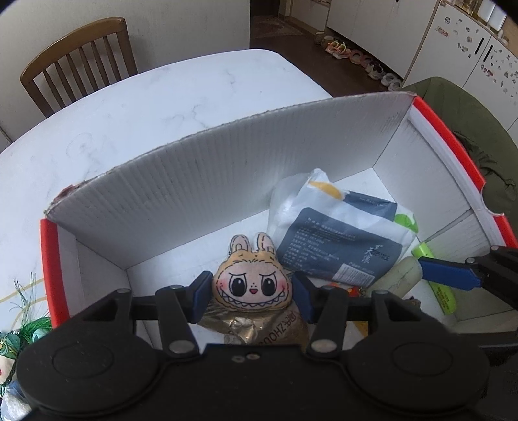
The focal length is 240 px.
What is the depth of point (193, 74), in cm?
31.2
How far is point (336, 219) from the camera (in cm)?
15.4
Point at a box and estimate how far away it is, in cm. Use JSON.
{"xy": [159, 220], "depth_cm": 15.6}
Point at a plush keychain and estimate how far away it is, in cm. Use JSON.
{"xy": [252, 307], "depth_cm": 13.8}
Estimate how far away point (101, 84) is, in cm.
71.8
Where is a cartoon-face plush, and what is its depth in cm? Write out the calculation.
Pixel: (251, 281)
Edge pixels: (214, 276), (282, 269)
Apparent span = sqrt((282 - 214)**2 + (276 - 269)**2) = 68 px
Physical span ~ 4.3 cm
Depth = focal length * physical span / apparent span = 240 * 4.3 / 68 = 15.2 cm
